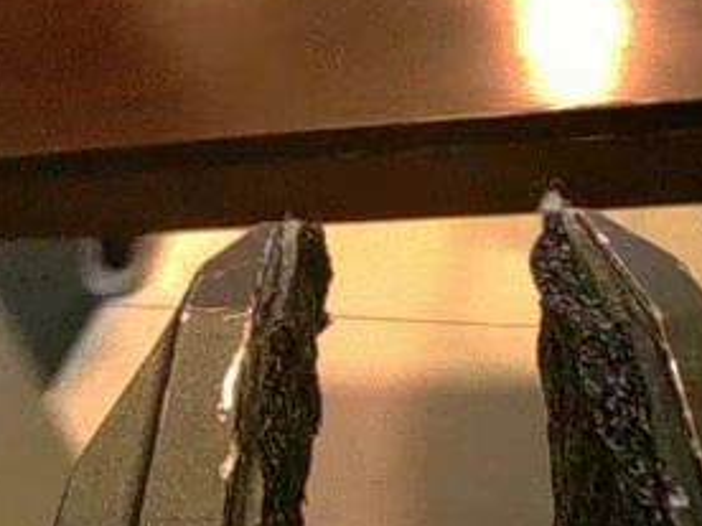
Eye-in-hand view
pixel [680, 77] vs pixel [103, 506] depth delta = 15.2 inches.
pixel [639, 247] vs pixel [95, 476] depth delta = 0.8 inches.
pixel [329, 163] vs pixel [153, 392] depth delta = 16.4 inches.
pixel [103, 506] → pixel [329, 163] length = 17.0 inches.
